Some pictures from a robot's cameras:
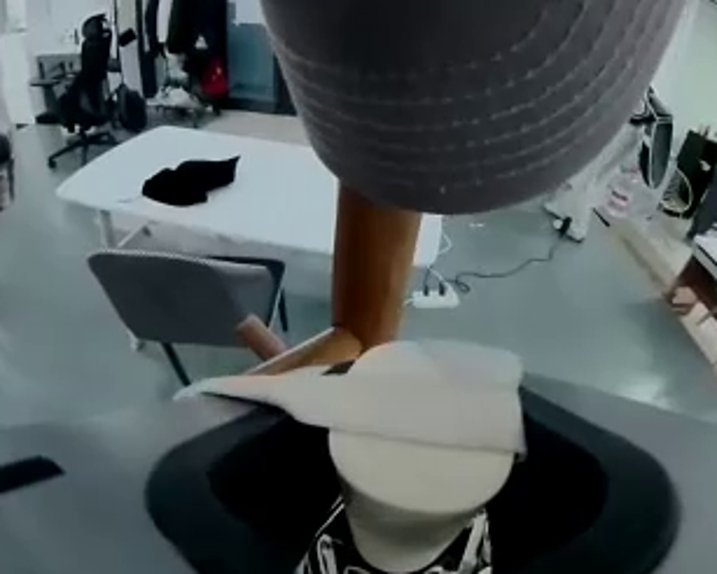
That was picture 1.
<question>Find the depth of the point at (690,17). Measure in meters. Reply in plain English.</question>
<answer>It's 1.82 m away.</answer>
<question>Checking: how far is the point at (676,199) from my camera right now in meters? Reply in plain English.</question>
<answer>The depth is 2.68 m.</answer>
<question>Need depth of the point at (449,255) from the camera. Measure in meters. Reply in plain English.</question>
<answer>2.10 m or so.</answer>
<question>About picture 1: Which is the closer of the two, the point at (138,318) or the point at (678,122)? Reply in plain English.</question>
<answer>the point at (138,318)</answer>
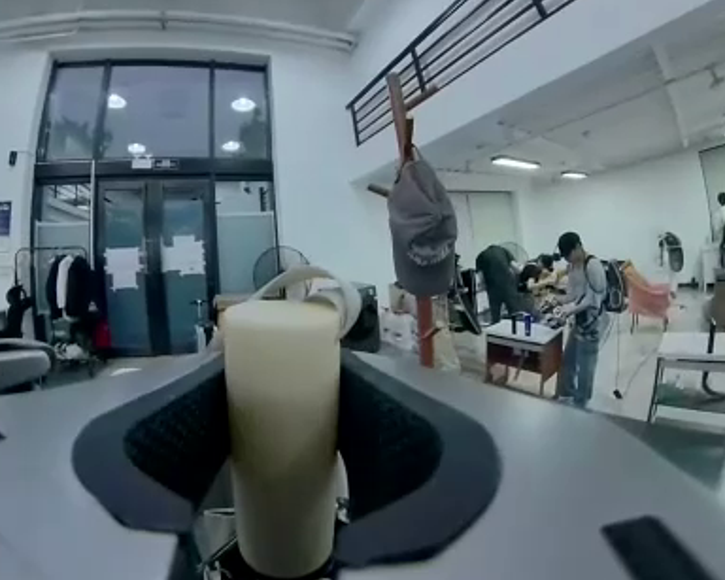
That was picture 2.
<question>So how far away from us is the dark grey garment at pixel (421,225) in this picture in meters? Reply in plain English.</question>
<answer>It's roughly 0.49 m from the lens.</answer>
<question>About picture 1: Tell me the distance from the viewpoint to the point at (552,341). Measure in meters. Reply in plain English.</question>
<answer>The depth is 1.65 m.</answer>
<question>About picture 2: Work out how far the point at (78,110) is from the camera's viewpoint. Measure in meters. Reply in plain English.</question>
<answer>Approximately 2.14 m.</answer>
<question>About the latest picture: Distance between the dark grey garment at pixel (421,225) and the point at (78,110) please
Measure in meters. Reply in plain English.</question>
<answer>Around 4.83 m.</answer>
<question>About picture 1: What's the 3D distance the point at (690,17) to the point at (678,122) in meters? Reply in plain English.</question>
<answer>My estimate is 1.18 m.</answer>
